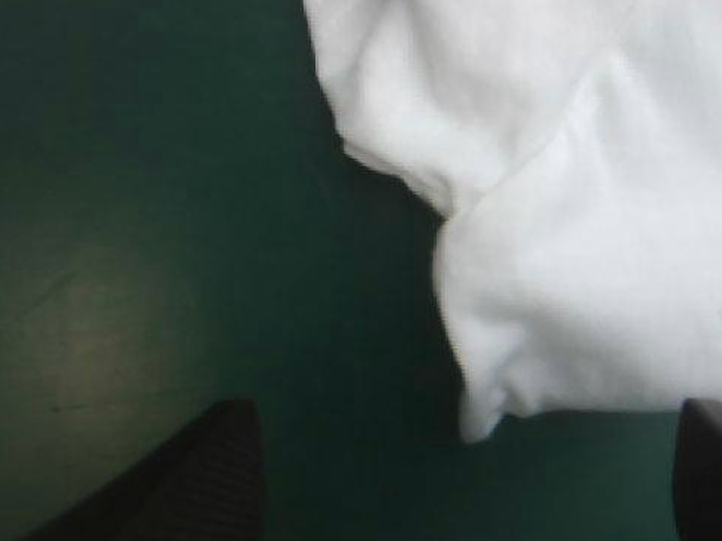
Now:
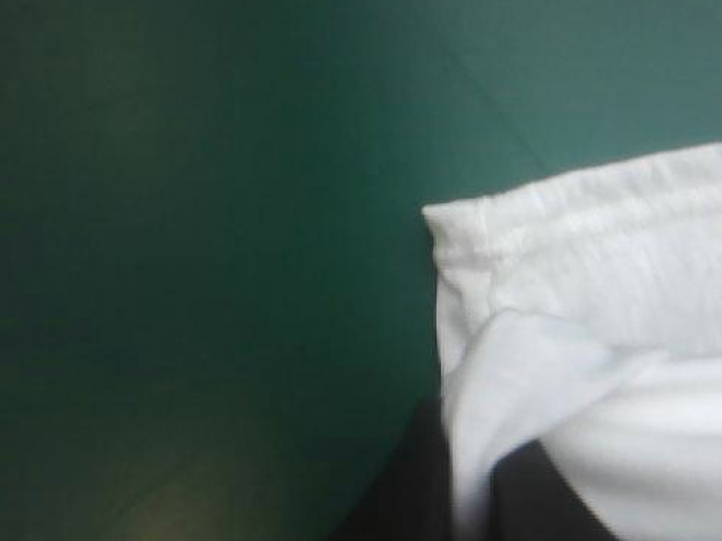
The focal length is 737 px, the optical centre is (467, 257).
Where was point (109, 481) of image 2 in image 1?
out of view
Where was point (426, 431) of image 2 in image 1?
on the gripper
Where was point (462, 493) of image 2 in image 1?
moved
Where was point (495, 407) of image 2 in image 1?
moved
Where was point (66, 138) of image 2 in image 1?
out of view
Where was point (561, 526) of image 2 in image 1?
on the gripper
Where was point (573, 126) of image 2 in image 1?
out of view
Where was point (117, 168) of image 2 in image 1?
out of view
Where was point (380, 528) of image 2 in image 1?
on the gripper
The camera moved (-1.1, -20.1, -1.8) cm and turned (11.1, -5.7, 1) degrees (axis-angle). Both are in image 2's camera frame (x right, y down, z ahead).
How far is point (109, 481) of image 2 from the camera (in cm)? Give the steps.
Match in image 1: out of view, so can't triangulate
Depth by eye ≈ 20.8 cm
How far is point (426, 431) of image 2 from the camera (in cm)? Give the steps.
Match in image 1: it moves with the camera, so can't triangulate
Depth by eye ≈ 10.3 cm
